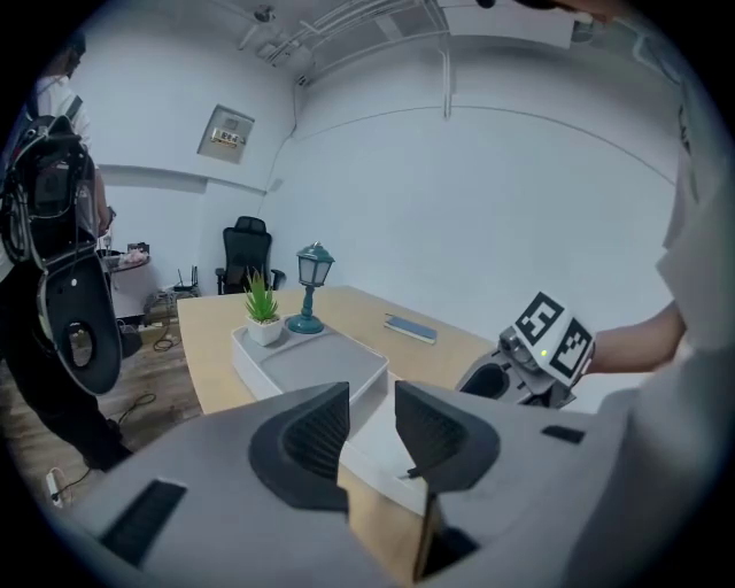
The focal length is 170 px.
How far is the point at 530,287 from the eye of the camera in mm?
706

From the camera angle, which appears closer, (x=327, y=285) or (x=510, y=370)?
(x=510, y=370)

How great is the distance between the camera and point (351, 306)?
848 mm

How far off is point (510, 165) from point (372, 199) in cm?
87.5

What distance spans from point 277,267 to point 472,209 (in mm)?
1850

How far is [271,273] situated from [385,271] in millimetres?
1411

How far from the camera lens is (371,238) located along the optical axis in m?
1.15

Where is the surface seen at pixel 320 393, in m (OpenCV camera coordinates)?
(-0.028, 0.058, 0.091)

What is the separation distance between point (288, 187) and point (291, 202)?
0.654 ft

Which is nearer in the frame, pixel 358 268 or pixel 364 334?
pixel 364 334

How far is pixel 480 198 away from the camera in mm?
779

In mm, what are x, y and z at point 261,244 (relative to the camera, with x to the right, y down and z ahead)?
(-1163, -539, 1651)

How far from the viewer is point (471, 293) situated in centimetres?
87.2

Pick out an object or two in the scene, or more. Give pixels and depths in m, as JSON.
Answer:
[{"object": "drawer", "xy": [370, 450], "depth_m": 0.204}]

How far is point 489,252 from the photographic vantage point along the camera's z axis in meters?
0.80

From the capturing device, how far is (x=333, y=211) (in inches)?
50.79

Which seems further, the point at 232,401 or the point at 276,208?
the point at 276,208

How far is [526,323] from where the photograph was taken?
0.522ft
